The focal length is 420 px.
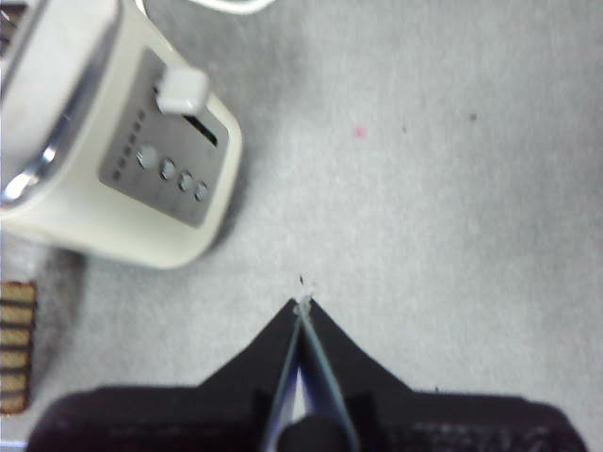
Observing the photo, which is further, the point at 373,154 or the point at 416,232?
the point at 373,154

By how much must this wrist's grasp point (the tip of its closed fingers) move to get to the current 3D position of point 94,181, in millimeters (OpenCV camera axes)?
(-112, -49, 89)

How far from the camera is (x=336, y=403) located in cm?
7.9

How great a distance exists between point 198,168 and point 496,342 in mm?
236

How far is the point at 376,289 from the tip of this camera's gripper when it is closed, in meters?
0.192

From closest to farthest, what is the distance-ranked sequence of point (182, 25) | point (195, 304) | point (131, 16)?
point (131, 16)
point (195, 304)
point (182, 25)

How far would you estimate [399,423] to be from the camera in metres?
0.054

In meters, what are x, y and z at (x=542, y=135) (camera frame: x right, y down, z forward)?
(0.172, -0.066, 0.315)

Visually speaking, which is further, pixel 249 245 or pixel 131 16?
pixel 249 245

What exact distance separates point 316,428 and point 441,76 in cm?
33.5

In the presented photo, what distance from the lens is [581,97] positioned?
1.030 feet

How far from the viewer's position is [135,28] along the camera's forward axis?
0.764 feet

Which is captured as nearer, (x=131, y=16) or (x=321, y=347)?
(x=321, y=347)

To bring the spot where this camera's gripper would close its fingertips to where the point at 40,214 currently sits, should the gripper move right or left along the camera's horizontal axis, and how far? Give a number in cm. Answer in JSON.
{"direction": "left", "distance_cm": 13.3}

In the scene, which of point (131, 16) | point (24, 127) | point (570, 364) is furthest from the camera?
point (570, 364)

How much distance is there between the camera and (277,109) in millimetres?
384

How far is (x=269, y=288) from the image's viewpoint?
1.119 feet

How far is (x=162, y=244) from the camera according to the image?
29.9cm

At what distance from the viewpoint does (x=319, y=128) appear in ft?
1.206

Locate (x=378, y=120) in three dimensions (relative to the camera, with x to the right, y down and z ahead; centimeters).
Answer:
(5.8, -8.7, 35.5)

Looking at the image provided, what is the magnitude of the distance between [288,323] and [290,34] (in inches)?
14.13

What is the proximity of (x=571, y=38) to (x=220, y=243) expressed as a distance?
0.323m

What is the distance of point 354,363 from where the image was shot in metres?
0.091

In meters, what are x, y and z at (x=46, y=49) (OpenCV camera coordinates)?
(-0.134, -0.089, 0.217)

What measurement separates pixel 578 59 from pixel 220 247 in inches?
12.47

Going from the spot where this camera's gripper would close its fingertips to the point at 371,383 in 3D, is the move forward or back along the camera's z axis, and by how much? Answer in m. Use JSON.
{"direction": "back", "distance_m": 0.051}

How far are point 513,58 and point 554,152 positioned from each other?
0.277 ft
